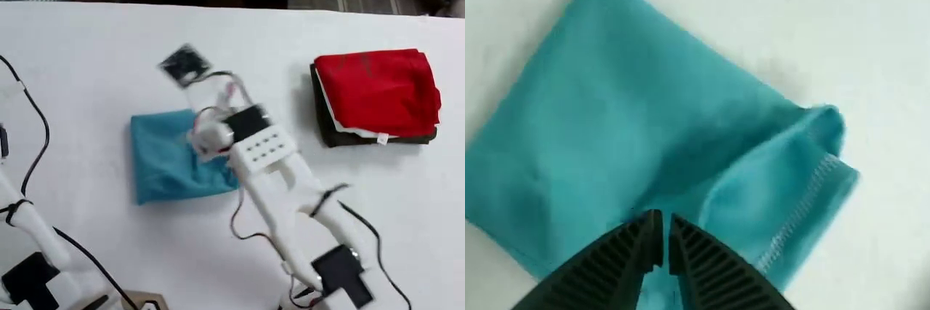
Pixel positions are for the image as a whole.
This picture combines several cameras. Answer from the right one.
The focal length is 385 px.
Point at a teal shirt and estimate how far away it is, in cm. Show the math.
Pixel: (598, 134)
Edge pixels: (517, 78), (798, 269)
Size in pixels = sqrt((798 - 517)^2 + (269 - 78)^2) = 340 px
Actual size: about 17.9 cm
Depth = focal length * actual size / size in pixels = 385 * 17.9 / 340 = 20.3 cm
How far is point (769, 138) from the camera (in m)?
0.200
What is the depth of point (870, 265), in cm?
22.5
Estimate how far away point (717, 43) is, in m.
0.222
